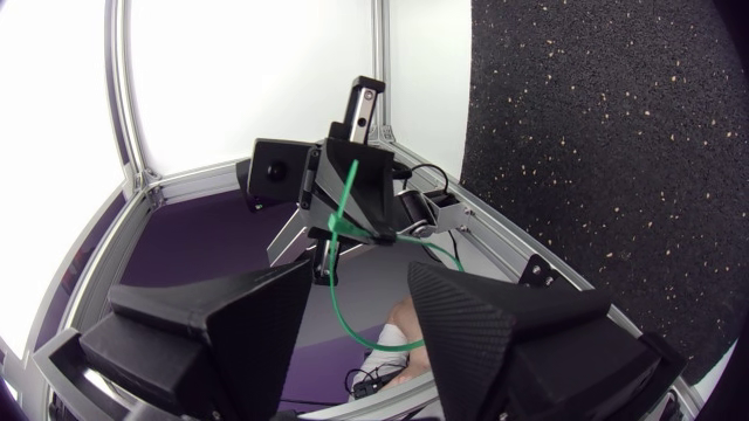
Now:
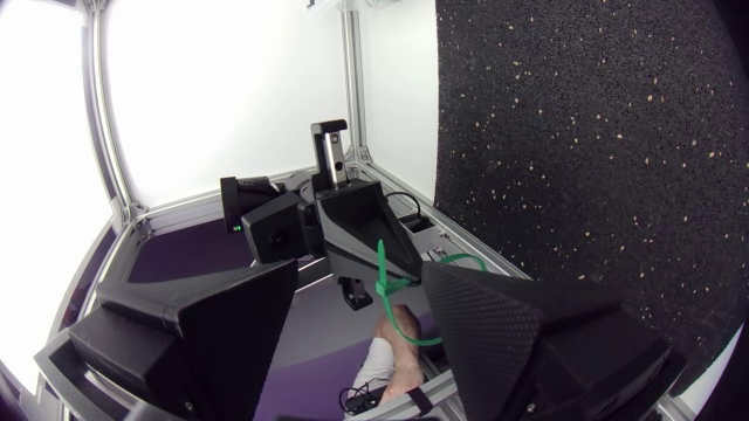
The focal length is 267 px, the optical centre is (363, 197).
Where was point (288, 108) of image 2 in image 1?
[313, 81]
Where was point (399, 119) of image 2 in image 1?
[427, 97]
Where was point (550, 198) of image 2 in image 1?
[581, 173]
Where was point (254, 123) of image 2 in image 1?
[278, 94]
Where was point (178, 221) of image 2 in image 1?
[192, 191]
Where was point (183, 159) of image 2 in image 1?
[202, 127]
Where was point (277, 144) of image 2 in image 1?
[300, 117]
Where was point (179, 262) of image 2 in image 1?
[188, 239]
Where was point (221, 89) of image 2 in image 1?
[247, 58]
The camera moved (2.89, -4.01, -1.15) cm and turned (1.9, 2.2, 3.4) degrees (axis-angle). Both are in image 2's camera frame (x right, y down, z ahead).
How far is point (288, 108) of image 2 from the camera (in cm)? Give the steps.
In image 1: (313, 81)
Lens distortion: too large to triangulate
Depth ≈ 70.5 cm
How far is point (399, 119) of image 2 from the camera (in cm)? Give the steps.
In image 1: (427, 97)
Lens distortion: too large to triangulate
Depth ≈ 60.1 cm
